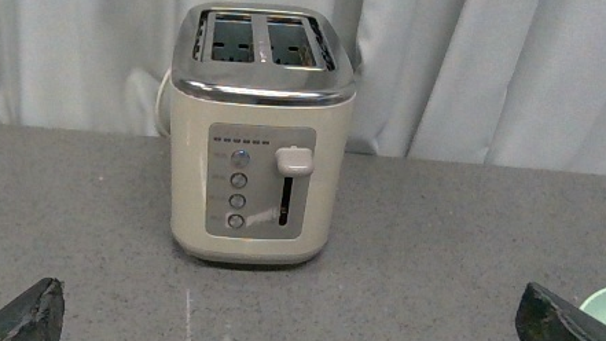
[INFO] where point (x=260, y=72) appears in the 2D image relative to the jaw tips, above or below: above
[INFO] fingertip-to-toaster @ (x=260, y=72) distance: 35.1 centimeters
